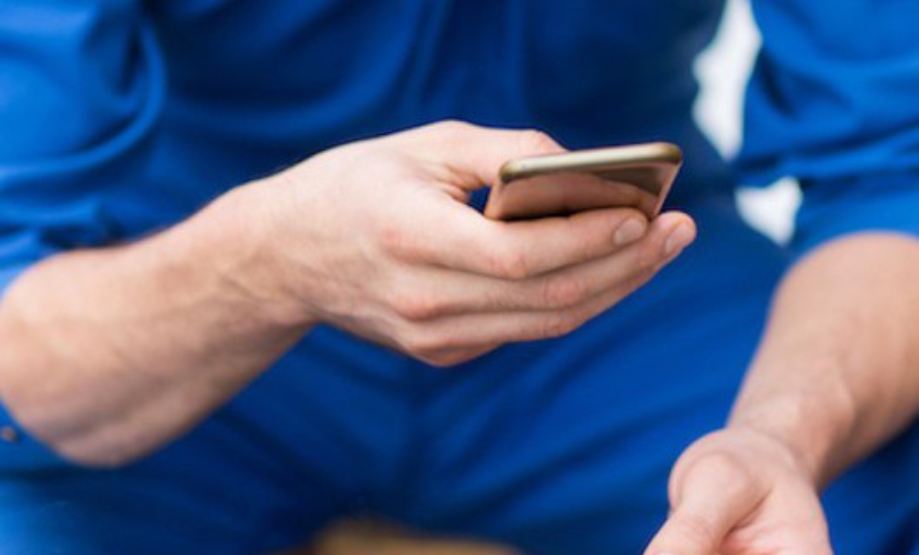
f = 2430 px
distance from camera to the smartphone at pixel x=585, y=181 (millimetres) = 879
distance from camera to the spot at x=16, y=130 (millimetres) = 1082
distance from camera to the spot at x=345, y=470 (millimetres) = 1191
